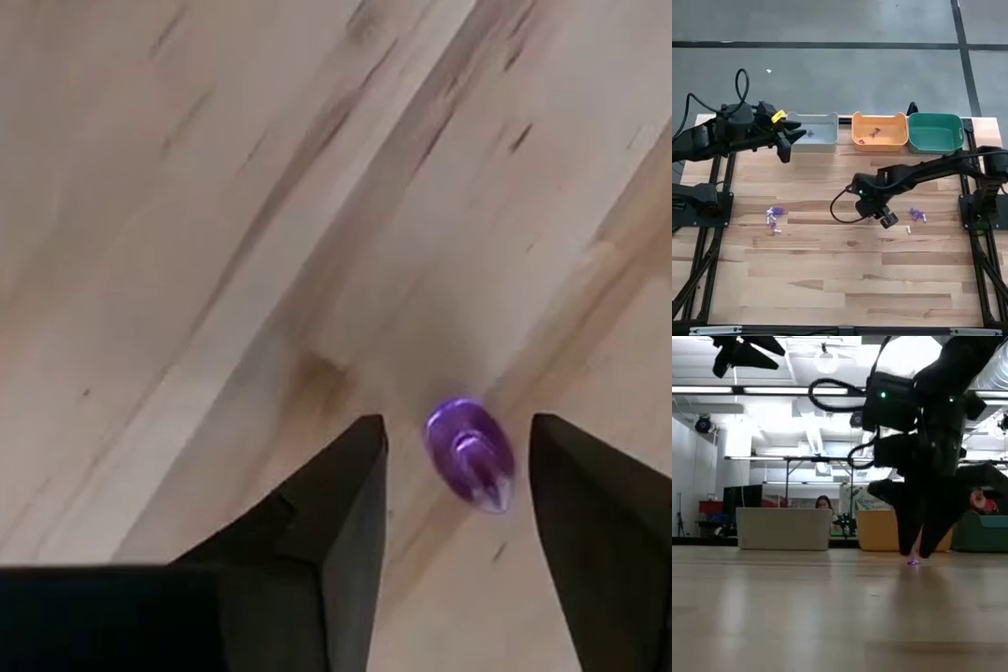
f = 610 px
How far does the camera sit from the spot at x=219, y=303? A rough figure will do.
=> 122 millimeters
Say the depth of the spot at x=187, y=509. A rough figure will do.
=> 125 millimeters
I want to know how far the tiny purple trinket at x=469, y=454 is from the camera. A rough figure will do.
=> 117 millimeters
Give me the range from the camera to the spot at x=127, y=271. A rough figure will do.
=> 123 millimeters
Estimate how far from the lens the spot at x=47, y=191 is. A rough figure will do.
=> 124 millimeters
